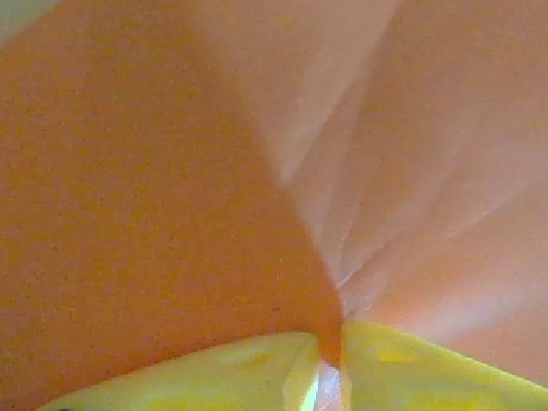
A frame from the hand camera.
> the camera and pixel x=186, y=203 less than 160 mm apart? (Y/N)
Y
> the camera and the paper at x=517, y=105 less than 100 mm apart? (Y/N)
Y
> the camera and pixel x=97, y=73 less than 26 mm apart? (Y/N)
N
> the camera and pixel x=511, y=167 less than 62 mm apart? (Y/N)
N
